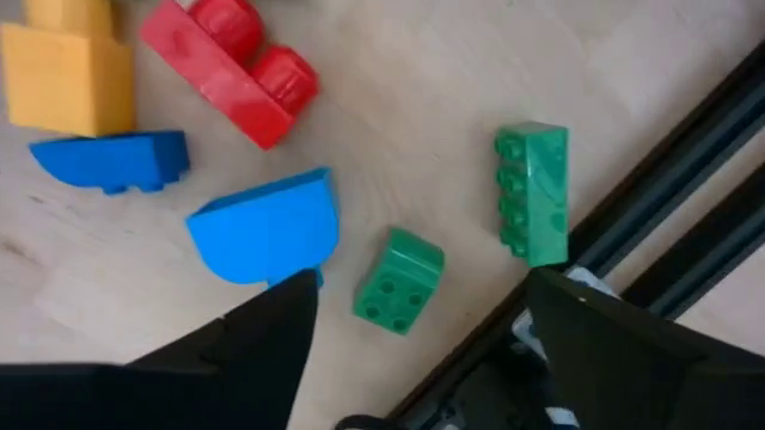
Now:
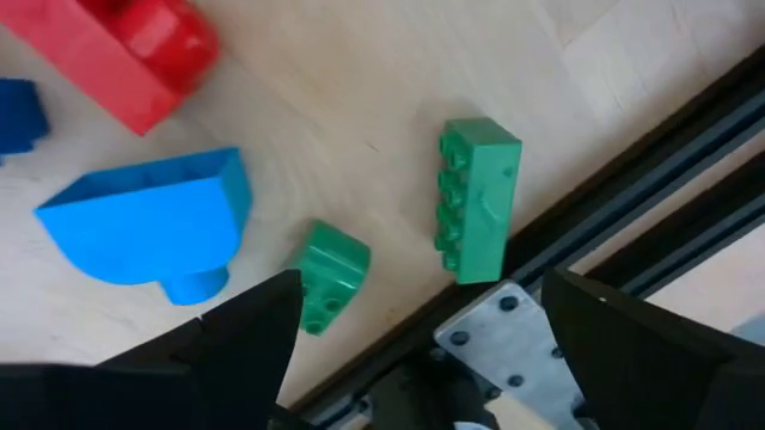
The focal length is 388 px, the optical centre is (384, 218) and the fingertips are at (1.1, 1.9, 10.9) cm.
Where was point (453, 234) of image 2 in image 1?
[518, 220]
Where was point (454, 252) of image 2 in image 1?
[521, 239]
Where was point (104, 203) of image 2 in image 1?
[235, 211]
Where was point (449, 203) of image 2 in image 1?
[510, 193]
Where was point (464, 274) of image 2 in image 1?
[533, 257]
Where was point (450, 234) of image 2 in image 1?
[515, 221]
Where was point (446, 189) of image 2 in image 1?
[506, 179]
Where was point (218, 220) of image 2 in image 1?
[320, 217]
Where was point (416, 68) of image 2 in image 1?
[468, 86]
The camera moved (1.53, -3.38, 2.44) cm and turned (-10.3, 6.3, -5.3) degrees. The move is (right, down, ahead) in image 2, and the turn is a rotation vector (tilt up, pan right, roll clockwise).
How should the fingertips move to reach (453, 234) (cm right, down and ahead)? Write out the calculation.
In image 1: (518, 220)
Lens distortion: small
Corrected for the turn = (518, 220) rotated by (10.3, -6.3, 5.3) degrees = (476, 161)
Disparity in y = 161 - 234 = -73 px
Pixels from centre = 161 - 218 = -57 px
Depth = (focal length * move down - pixels from centre * move ahead) / disparity = (388 * (-3.38) - (-57) * 2.44) / (-73) = (-1311.44 - (-139.08)) / (-73) = -1172.36 / (-73) = 16.1 cm
Right of the camera = (x - centre x) * depth / focal length = (453 - 384) * 16.1 / 388 = 2.9 cm
Down from the camera = (y - centre y) * depth / focal length = (234 - 218) * 16.1 / 388 = 0.7 cm
From the fingertips = (right, down, depth) - fingertips = (2.9, 0.7, 16.1) - (1.1, 1.9, 10.9) = (1.8, -1.2, 5.2) cm
Between the fingers? no
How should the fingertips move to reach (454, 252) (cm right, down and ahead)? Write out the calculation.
In image 1: (521, 239)
Lens distortion: small
Corrected for the turn = (521, 239) rotated by (10.3, -6.3, 5.3) degrees = (476, 180)
Disparity in y = 180 - 252 = -72 px
Pixels from centre = 180 - 218 = -38 px
Depth = (focal length * move down - pixels from centre * move ahead) / disparity = (388 * (-3.38) - (-38) * 2.44) / (-72) = (-1311.44 - (-92.72)) / (-72) = -1218.72 / (-72) = 16.9 cm
Right of the camera = (x - centre x) * depth / focal length = (454 - 384) * 16.9 / 388 = 3.0 cm
Down from the camera = (y - centre y) * depth / focal length = (252 - 218) * 16.9 / 388 = 1.5 cm
From the fingertips = (right, down, depth) - fingertips = (3.0, 1.5, 16.9) - (1.1, 1.9, 10.9) = (1.9, -0.4, 6.0) cm
Between the fingers? no
